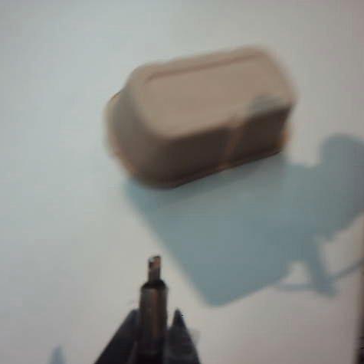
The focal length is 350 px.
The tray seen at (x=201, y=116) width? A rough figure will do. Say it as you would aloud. eleven centimetres
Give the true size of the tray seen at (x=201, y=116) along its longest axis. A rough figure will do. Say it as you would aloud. seventeen centimetres
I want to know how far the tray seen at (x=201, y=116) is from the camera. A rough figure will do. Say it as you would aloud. twenty-nine centimetres
